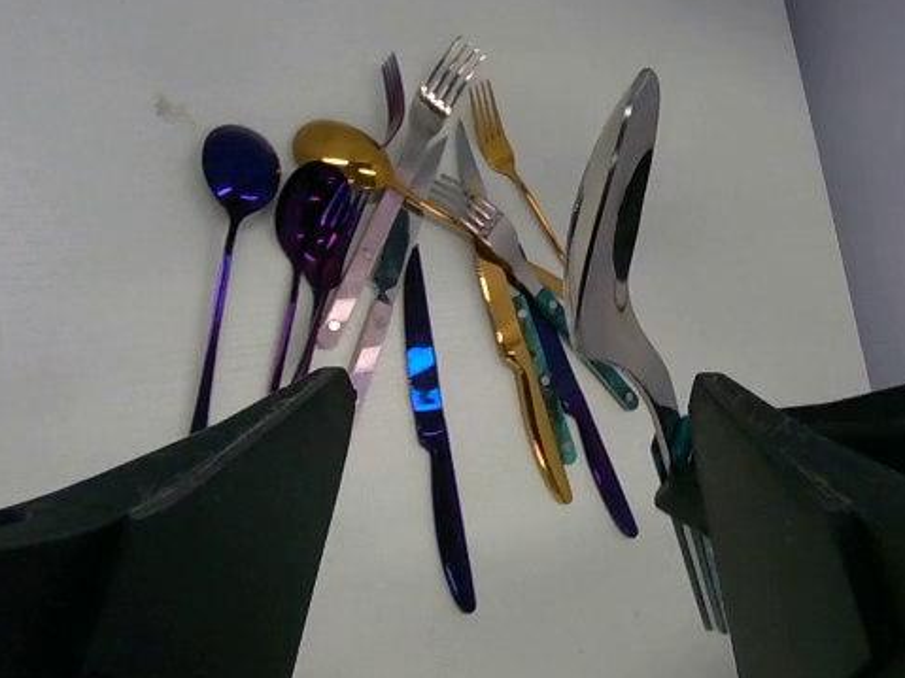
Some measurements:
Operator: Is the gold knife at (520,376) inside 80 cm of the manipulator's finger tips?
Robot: Yes
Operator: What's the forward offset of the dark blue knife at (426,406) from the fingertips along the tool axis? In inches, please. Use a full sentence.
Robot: The forward offset of the dark blue knife at (426,406) from the gripper's fingertips along the gripper's axis is 5.5 in.
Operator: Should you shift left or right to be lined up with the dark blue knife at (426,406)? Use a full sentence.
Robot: Horizontally, the dark blue knife at (426,406) is offset from the gripper to the left.
